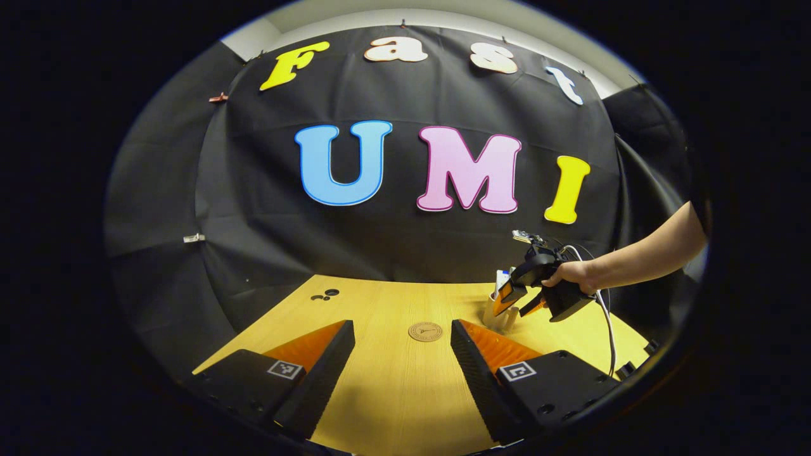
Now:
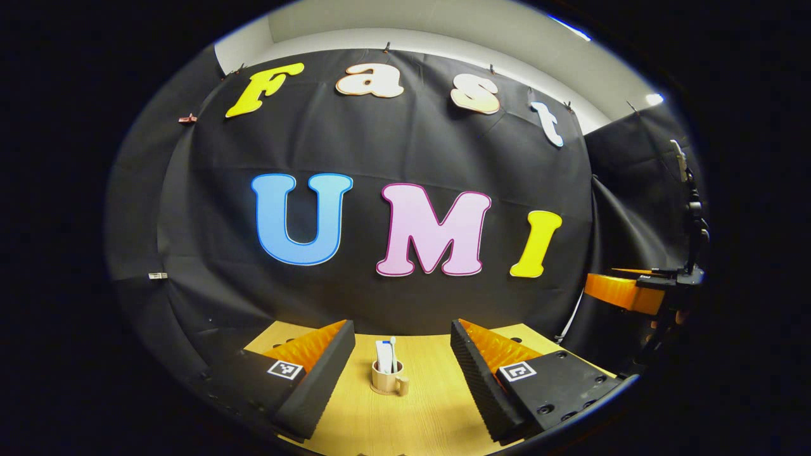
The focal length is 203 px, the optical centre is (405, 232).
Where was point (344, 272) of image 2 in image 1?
[386, 210]
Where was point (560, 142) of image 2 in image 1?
[579, 101]
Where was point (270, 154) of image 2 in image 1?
[312, 111]
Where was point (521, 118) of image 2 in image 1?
[539, 78]
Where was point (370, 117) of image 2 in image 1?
[401, 77]
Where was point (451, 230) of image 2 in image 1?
[486, 168]
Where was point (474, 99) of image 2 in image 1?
[492, 61]
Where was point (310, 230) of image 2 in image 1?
[354, 170]
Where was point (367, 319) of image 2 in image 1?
[407, 263]
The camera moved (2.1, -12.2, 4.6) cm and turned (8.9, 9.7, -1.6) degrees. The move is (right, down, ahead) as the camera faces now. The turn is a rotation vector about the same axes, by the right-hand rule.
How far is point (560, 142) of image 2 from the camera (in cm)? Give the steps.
In image 1: (579, 101)
Lens distortion: too large to triangulate
Estimated depth ≈ 63.9 cm
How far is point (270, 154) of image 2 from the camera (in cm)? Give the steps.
In image 1: (312, 111)
Lens distortion: too large to triangulate
Estimated depth ≈ 48.6 cm
